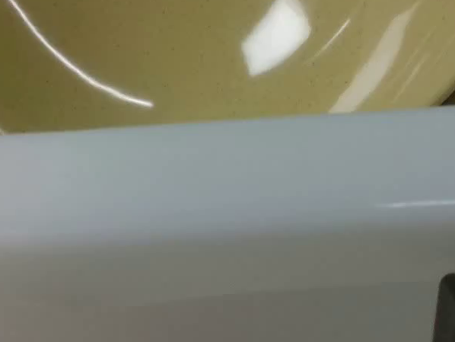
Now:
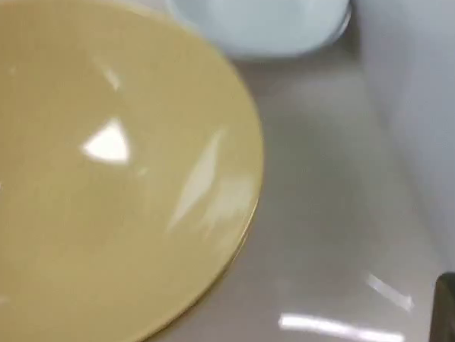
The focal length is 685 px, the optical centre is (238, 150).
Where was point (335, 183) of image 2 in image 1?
out of view
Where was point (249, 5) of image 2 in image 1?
out of view
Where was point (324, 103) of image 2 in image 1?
out of view
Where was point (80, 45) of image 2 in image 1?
out of view
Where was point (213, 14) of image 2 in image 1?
out of view
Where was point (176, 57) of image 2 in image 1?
out of view
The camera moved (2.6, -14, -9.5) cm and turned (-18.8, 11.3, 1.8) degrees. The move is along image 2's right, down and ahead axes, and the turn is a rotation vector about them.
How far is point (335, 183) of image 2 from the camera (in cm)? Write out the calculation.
In image 1: out of view, so can't triangulate
Estimated depth ≈ 43.6 cm
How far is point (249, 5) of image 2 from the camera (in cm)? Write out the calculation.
In image 1: out of view, so can't triangulate
Estimated depth ≈ 49.6 cm
